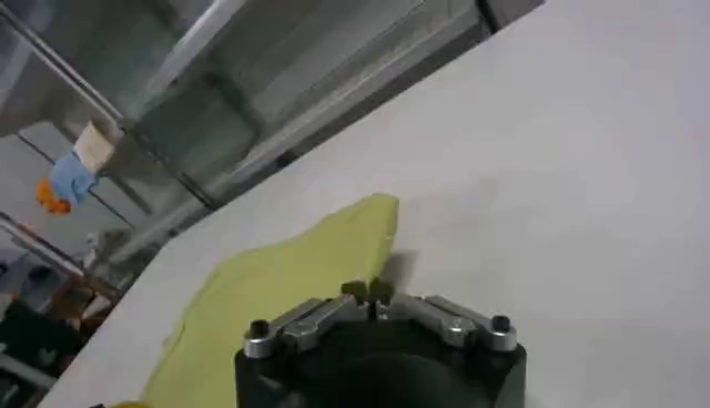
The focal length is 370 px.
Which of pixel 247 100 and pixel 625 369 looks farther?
pixel 247 100

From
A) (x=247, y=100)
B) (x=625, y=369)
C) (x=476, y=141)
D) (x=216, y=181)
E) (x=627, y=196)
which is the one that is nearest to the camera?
(x=625, y=369)

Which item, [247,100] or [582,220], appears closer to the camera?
[582,220]

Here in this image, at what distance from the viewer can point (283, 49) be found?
4.322 feet

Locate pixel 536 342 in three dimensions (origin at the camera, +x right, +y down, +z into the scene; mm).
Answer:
(74, 55, 153)

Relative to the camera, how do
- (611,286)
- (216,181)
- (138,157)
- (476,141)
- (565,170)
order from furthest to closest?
(138,157), (216,181), (476,141), (565,170), (611,286)

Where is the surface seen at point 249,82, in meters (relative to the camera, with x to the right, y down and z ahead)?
(-0.429, -0.500, 1.425)

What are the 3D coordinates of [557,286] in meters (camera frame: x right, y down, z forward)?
(0.089, 0.034, 0.164)

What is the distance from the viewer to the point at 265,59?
1.35 meters

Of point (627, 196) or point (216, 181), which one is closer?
point (627, 196)

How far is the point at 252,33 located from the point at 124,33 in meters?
0.40

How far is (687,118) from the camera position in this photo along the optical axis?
18.2 centimetres

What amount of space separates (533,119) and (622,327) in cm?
17.1

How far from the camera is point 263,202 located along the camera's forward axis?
1.842 ft

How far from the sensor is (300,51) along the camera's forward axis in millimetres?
1313

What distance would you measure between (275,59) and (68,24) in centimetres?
60.7

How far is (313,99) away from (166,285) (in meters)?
0.85

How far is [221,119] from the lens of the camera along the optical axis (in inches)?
53.51

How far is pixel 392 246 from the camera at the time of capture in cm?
26.5

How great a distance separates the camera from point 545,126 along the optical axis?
0.818 feet

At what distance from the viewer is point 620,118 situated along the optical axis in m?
0.21

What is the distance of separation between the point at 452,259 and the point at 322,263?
0.11 m

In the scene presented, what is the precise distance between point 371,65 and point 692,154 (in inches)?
38.53
